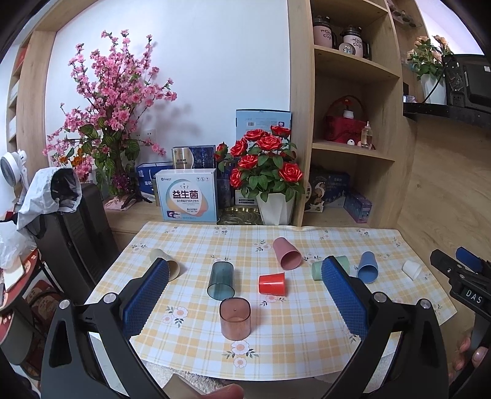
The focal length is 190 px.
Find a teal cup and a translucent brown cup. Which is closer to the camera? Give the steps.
Teal cup: at (221, 281), depth ≈ 42.5 cm
Translucent brown cup: at (235, 319), depth ≈ 32.0 cm
Depths: 32.0 < 42.5
Closer: translucent brown cup
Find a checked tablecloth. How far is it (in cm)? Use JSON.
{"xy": [307, 344], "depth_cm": 31.6}
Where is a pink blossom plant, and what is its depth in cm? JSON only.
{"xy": [114, 117], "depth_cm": 67.5}
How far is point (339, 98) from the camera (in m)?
0.745
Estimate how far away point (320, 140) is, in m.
0.791
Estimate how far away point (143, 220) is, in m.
0.860
